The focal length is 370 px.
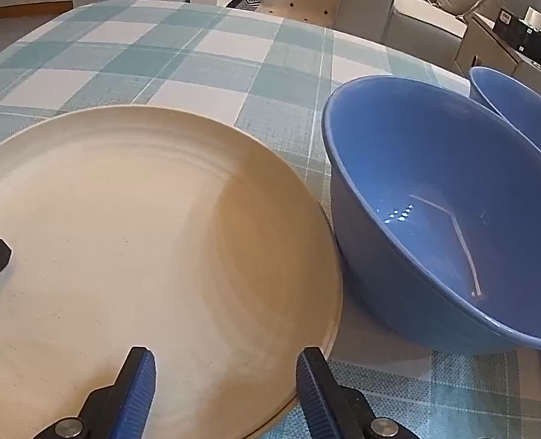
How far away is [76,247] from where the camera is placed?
16.6 centimetres

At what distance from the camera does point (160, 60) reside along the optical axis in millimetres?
347

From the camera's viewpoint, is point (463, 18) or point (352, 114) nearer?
point (352, 114)

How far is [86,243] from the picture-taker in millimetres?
168

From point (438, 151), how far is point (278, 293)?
0.141 meters

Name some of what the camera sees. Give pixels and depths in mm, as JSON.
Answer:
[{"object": "top plate", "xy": [136, 271], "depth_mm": 166}, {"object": "checked tablecloth", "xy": [148, 47], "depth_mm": 365}]

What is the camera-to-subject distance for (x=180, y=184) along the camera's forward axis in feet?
0.657

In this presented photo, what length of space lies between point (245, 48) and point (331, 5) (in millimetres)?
1789

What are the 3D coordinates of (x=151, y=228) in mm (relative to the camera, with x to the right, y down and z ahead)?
(-60, 4, 182)

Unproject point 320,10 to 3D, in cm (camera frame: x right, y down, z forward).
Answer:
(31.2, -118.3, 185.2)

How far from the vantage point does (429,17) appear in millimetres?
1188

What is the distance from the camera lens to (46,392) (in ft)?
0.388

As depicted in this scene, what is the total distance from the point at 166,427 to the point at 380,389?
0.105 m

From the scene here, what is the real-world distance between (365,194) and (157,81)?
0.718 feet

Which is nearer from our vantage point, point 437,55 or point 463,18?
point 437,55

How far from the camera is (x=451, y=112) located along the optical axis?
0.692 feet

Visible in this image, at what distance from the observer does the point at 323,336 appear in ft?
0.461

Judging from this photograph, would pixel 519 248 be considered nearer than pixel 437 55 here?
Yes
